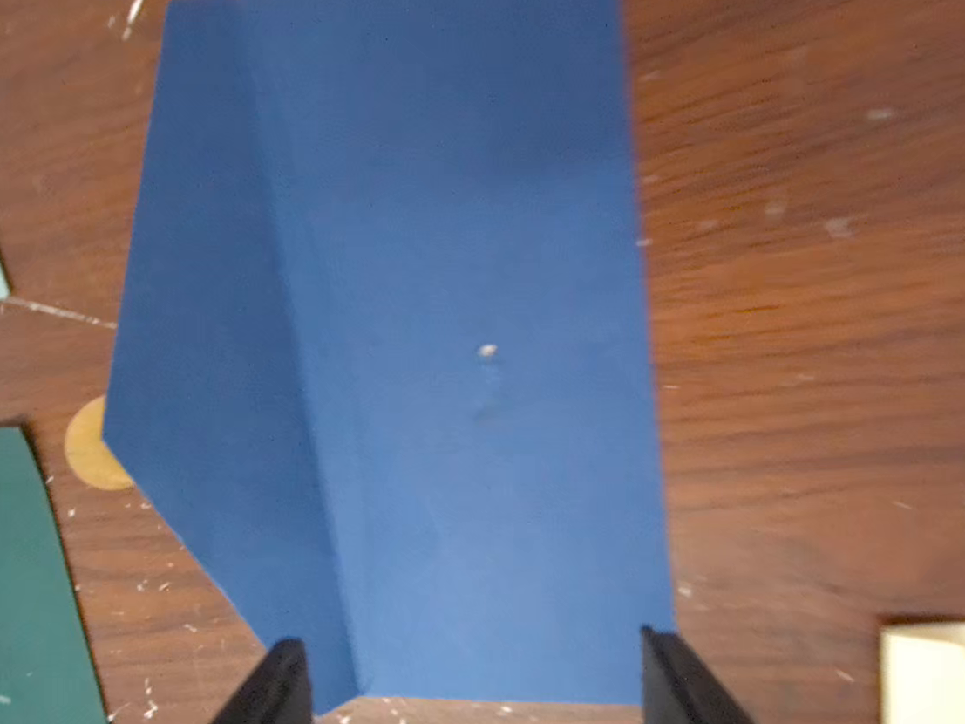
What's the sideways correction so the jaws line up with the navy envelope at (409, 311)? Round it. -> left: 1 cm
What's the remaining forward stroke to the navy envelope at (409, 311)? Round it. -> 11 cm
